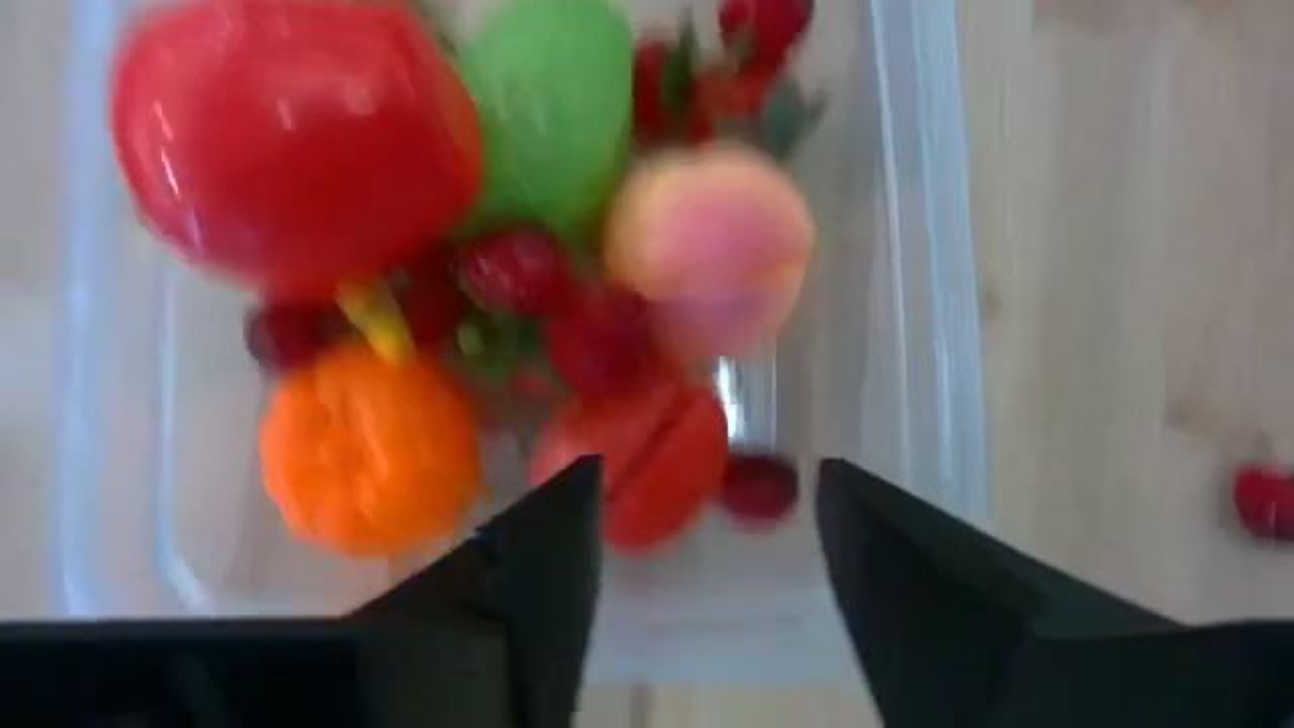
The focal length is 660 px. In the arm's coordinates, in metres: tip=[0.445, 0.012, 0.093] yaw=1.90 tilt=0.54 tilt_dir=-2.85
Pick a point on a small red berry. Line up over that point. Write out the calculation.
Small red berry: pixel (1260, 488)
Spot straight below the gripper: (693, 487)
Gap right in the image ≈ 0.161 m
Gap up in the image ≈ -0.001 m
Image right, in the arm's axes = (cos(yaw), sin(yaw)) = (cos(1.90), sin(1.90)) = (-0.323, 0.946)
Image up, in the arm's axes = (-sin(yaw), cos(yaw)) = (-0.946, -0.323)
Move = gap right × image right + gap up × image up = 0.161 × (-0.323, 0.946) + (-0.001) × (-0.946, -0.323) = (-0.051, 0.153) m
Target = tip + move = (0.445, 0.012) + (-0.051, 0.153) = (0.394, 0.165) m
Length of the move = √((-0.051)² + 0.153²) = 0.161 m
Lined up to begin with (within 0.02 m)? 0.161 ≥ 0.02, so no
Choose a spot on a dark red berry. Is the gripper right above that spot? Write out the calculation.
Dark red berry: pixel (761, 478)
Spot straight below the gripper: (693, 487)
Gap right in the image ≈ 0.020 m
Gap up in the image ≈ 0.002 m
Image right, in the arm's axes = (cos(yaw), sin(yaw)) = (cos(1.90), sin(1.90)) = (-0.323, 0.946)
Image up, in the arm's axes = (-sin(yaw), cos(yaw)) = (-0.946, -0.323)
Move = gap right × image right + gap up × image up = 0.020 × (-0.323, 0.946) + 0.002 × (-0.946, -0.323) = (-0.008, 0.018) m
Target = tip + move = (0.445, 0.012) + (-0.008, 0.018) = (0.437, 0.030) m
Length of the move = √((-0.008)² + 0.018²) = 0.01970 m
Lined up (within 0.02 m)? 0.01970 < 0.02, so yes
